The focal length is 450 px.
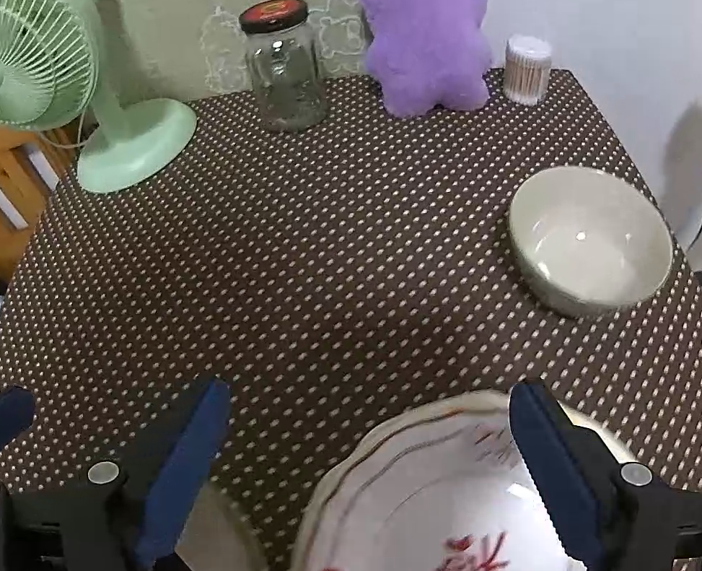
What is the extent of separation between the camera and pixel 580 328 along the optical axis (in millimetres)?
304

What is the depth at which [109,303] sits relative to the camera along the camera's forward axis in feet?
1.21

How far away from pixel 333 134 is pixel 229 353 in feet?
0.86

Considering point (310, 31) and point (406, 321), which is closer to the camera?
point (406, 321)

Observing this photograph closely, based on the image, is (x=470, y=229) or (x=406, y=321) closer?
(x=406, y=321)

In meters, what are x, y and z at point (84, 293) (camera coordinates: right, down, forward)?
(-0.260, 0.010, 0.379)

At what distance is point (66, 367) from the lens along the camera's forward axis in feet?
1.10

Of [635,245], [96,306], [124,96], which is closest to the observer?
[635,245]

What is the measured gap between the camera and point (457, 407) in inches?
9.34

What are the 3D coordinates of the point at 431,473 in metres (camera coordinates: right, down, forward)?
(0.043, 0.104, 0.226)

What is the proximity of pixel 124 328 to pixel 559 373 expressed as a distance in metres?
0.35

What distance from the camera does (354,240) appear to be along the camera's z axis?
0.38 meters

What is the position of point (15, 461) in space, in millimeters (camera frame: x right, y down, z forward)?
(-294, 157, 284)

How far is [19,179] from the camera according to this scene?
23.65 inches

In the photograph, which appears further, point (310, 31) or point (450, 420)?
point (310, 31)

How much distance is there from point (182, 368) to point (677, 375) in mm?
383

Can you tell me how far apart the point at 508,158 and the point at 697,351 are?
10.17 inches

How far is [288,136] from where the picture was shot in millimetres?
469

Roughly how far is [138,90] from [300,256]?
0.39m

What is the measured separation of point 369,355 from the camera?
315 mm

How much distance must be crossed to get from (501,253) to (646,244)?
0.396ft

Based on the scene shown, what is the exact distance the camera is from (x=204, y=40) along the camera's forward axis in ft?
1.59

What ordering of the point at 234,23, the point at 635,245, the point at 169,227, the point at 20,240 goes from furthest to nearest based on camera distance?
the point at 20,240
the point at 234,23
the point at 169,227
the point at 635,245
